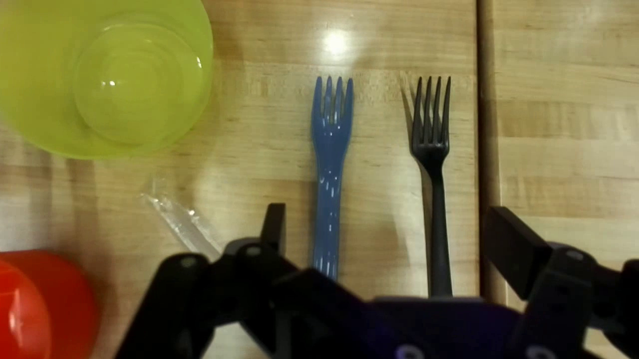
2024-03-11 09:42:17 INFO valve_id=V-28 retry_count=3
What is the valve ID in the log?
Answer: The valve ID is V-28.
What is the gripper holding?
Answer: Nothing, as far as can be seen.
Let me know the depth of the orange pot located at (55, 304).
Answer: 18.8cm or so.
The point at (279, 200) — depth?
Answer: Roughly 23.4cm.
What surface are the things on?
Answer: They are on a light wooden surface.
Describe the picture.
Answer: A black gripper is over a light wooden surface with a blue fork, a black fork, a clear plastic item, a yellow-green bowl and a red container partly in view.
